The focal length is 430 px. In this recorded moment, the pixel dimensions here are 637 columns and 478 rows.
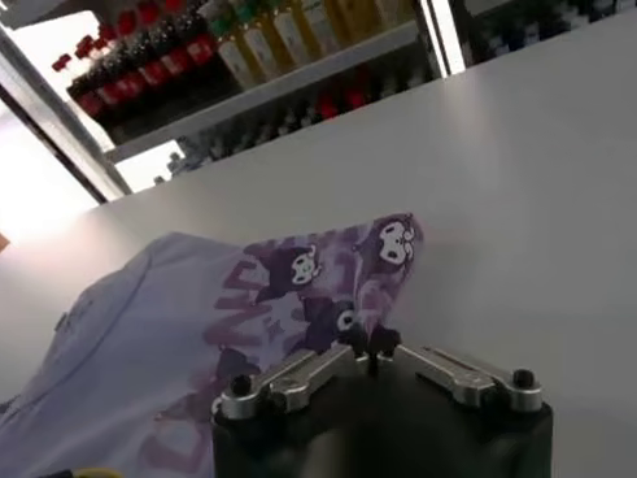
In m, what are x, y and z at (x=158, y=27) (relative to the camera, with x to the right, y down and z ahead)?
(-0.352, -0.469, 0.994)

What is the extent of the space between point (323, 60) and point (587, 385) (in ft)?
2.924

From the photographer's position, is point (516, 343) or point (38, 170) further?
point (38, 170)

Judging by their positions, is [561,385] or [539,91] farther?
[539,91]

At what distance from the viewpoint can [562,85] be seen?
0.312 meters

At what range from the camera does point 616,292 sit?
176mm

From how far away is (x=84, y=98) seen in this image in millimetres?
1133

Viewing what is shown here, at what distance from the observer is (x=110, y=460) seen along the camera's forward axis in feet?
0.781

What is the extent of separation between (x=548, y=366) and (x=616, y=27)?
0.320m

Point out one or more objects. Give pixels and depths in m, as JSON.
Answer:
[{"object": "printed T-shirt", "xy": [236, 325], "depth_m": 0.265}]

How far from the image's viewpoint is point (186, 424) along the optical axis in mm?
251

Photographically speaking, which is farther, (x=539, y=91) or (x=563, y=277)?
(x=539, y=91)

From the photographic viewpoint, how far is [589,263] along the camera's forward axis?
0.635 feet

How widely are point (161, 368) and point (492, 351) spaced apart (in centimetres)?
19.7

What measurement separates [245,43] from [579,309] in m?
0.961

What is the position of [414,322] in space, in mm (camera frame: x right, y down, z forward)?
(50, 43, 219)

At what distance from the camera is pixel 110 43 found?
1.067 metres

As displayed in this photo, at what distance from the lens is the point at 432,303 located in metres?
0.223
